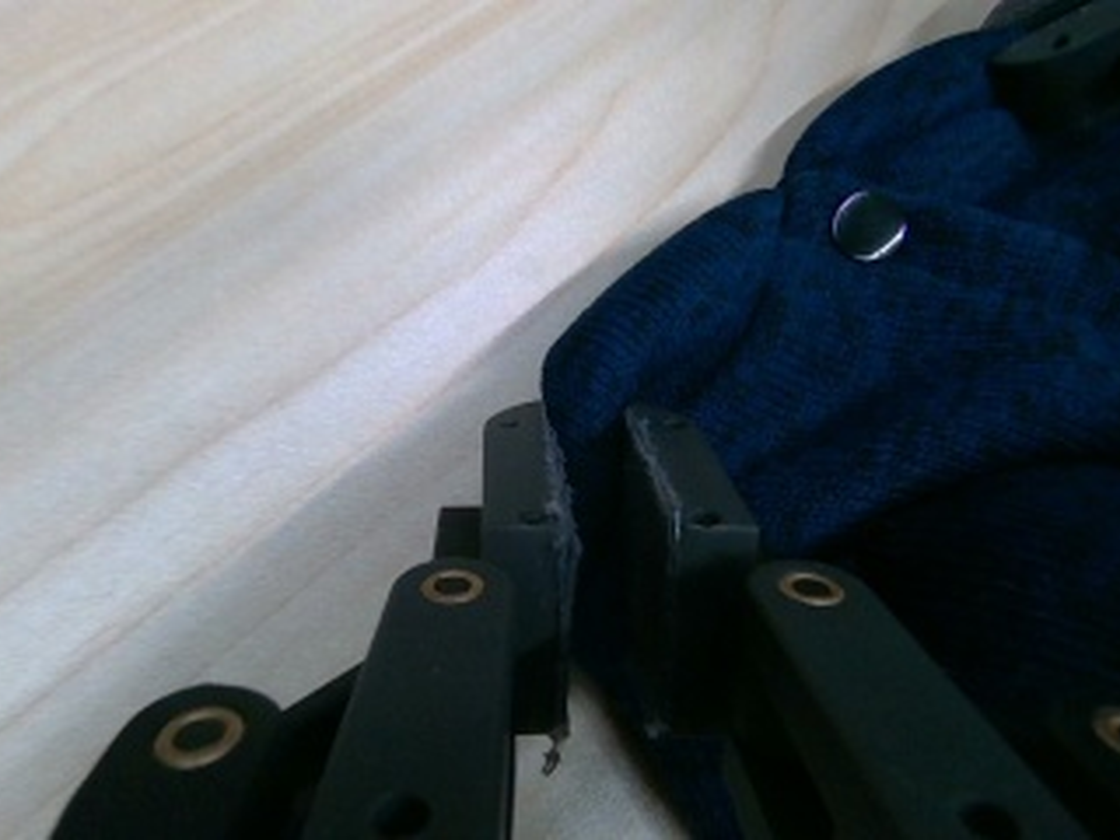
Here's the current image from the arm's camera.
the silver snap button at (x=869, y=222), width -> ~1.1 cm.
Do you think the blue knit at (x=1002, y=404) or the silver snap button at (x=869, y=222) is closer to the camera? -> The blue knit.
